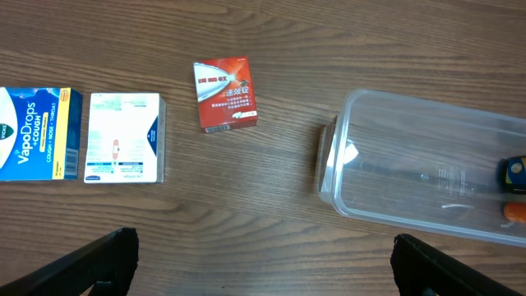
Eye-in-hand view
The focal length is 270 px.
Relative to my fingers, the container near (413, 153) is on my right.
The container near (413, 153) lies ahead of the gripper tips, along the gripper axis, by 26.4 cm.
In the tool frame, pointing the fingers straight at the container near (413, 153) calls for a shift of 21.2 cm to the right and 9.8 cm down.
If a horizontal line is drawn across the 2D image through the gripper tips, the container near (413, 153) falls above it.
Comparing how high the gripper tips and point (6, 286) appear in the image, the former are higher.
